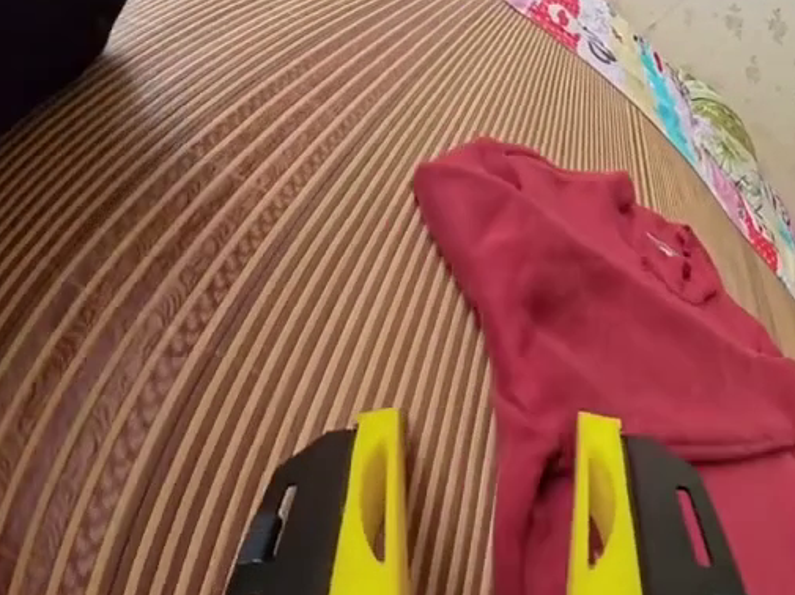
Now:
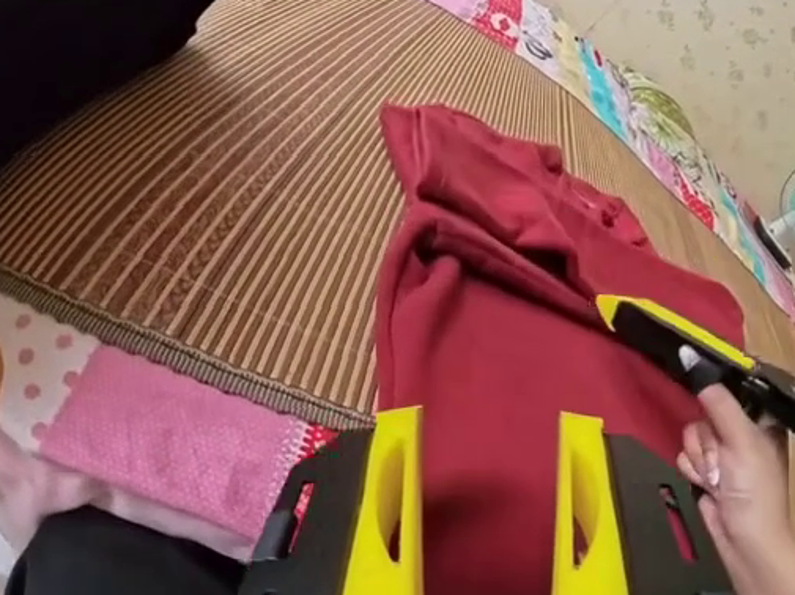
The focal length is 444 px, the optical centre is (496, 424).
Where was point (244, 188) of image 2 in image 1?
[159, 342]
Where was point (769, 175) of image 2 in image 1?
out of view
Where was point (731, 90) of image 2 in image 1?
out of view
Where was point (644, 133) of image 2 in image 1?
[708, 153]
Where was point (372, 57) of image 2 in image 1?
[398, 55]
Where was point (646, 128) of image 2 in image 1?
[709, 147]
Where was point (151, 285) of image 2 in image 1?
[22, 592]
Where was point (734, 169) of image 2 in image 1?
[791, 192]
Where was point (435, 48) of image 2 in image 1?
[484, 43]
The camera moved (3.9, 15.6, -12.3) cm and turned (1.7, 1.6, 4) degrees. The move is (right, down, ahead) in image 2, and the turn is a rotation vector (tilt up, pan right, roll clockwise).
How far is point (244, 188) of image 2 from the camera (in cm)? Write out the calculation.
Same point in image 1: (159, 342)
Lens distortion: too large to triangulate
Depth ≈ 27.3 cm
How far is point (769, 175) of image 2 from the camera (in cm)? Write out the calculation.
Same point in image 1: out of view, so can't triangulate
Depth ≈ 169.6 cm
